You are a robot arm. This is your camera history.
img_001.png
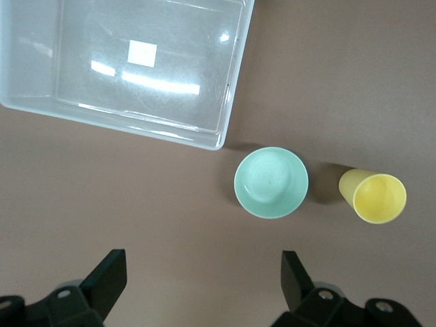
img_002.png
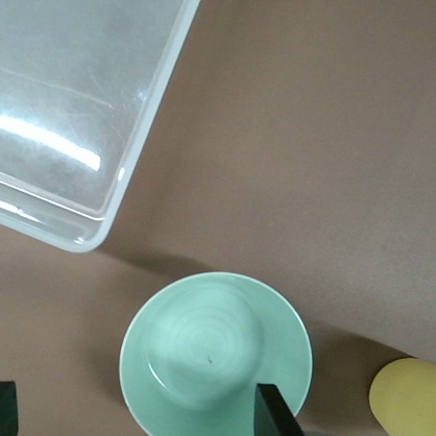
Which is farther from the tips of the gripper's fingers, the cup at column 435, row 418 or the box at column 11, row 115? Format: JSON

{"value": "box"}

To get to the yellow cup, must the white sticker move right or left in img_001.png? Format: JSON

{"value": "right"}

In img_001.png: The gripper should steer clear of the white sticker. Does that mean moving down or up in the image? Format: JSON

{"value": "down"}

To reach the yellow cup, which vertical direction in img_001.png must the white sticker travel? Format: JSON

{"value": "down"}

